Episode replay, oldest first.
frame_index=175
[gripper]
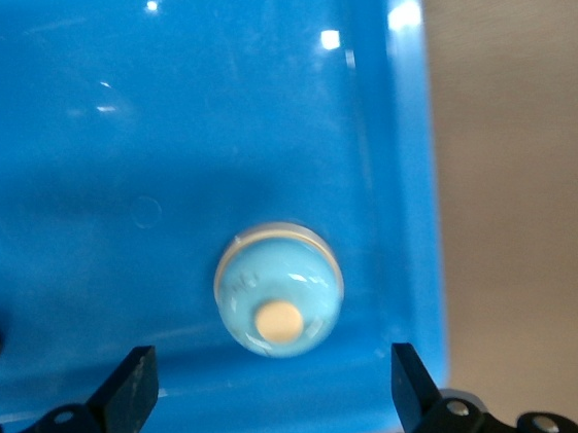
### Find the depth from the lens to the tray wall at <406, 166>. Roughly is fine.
roughly 0.17 m

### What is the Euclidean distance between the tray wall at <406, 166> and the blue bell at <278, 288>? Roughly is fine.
roughly 0.08 m

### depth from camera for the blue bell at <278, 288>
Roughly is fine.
roughly 0.18 m

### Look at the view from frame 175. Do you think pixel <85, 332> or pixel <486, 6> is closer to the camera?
pixel <486, 6>

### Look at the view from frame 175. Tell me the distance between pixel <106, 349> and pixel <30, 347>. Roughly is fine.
roughly 0.04 m

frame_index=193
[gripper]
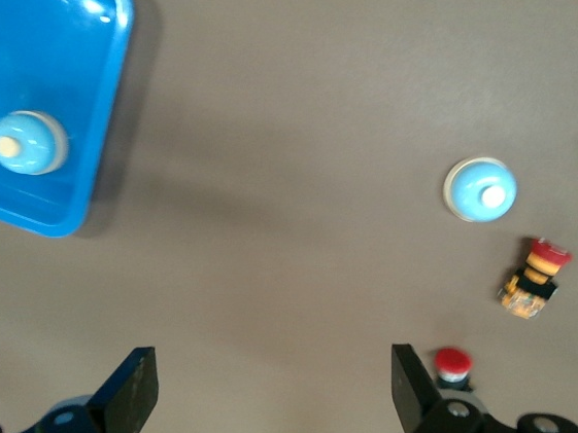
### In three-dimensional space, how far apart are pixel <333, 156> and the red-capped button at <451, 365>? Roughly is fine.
roughly 0.26 m

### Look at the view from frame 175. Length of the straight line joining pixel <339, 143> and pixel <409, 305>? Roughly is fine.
roughly 0.09 m

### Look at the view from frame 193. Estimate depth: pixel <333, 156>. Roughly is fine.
roughly 0.40 m

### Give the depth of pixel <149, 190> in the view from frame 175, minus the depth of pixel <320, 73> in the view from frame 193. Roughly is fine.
-0.17 m

